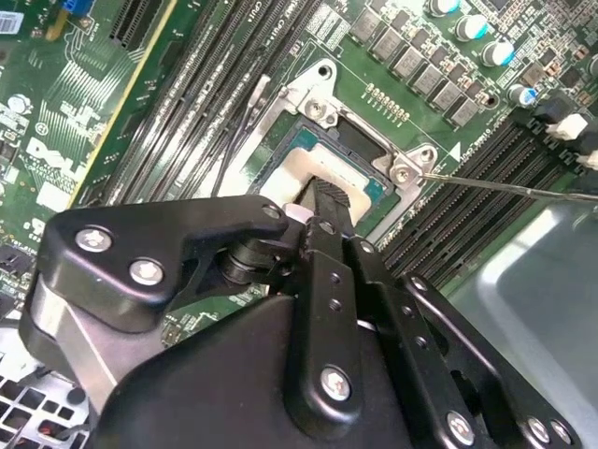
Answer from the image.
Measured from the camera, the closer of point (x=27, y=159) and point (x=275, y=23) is point (x=275, y=23).
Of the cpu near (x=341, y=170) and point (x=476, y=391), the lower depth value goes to point (x=476, y=391).
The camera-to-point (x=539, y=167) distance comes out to 16.0 cm.
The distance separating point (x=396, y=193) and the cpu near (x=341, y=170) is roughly 2.8 cm.
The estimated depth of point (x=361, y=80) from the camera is 14.7 cm.
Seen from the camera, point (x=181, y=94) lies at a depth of 14.7 cm.
